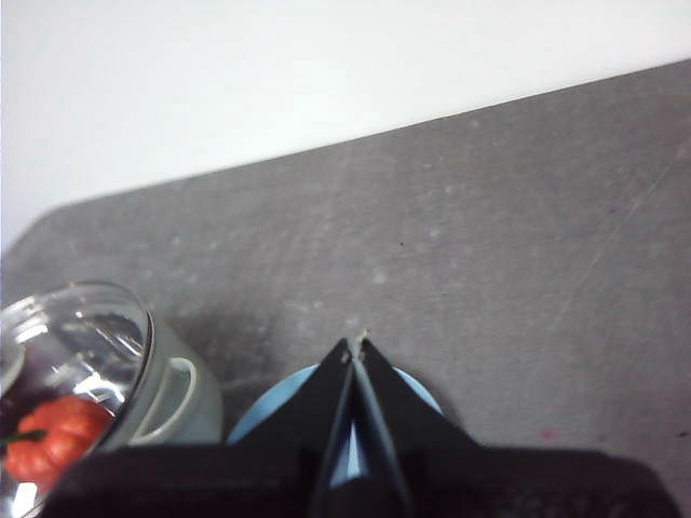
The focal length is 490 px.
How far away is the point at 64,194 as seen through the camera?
984 millimetres

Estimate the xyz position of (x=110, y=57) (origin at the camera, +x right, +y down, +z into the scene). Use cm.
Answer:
(-37.9, -31.2, 76.2)

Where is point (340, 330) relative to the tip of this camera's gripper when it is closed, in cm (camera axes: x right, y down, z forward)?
(-1.4, 5.0, 37.1)

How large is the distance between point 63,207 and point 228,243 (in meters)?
0.52

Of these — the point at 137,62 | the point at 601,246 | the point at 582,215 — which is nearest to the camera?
the point at 601,246

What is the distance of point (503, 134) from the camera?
2.176ft

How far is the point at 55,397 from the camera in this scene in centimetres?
46.3

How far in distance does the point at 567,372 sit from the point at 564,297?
7.9 centimetres

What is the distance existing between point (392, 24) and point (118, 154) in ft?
1.80

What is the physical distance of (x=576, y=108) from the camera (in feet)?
2.14

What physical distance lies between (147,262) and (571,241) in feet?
1.89

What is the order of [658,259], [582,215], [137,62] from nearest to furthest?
[658,259]
[582,215]
[137,62]

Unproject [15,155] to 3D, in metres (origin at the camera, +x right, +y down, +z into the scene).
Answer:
(-0.644, -0.194, 0.928)

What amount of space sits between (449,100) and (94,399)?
607 mm

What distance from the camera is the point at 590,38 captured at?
652mm

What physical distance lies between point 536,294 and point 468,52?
0.40 meters

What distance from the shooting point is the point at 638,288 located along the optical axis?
16.76 inches

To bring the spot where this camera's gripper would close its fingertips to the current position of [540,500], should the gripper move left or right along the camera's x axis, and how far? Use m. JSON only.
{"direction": "right", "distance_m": 0.020}

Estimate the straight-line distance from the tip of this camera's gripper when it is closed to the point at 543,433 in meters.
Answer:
0.29

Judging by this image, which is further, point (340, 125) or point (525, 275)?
point (340, 125)

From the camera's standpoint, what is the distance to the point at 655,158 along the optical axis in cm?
53.3

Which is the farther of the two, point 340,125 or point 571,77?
point 340,125

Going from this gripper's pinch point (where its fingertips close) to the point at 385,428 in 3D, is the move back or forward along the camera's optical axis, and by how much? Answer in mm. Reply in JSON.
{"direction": "back", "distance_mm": 50}

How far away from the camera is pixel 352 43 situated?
0.70 meters

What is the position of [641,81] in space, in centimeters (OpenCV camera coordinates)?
(38.0, -23.3, 64.6)

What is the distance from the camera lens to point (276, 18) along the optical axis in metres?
0.69
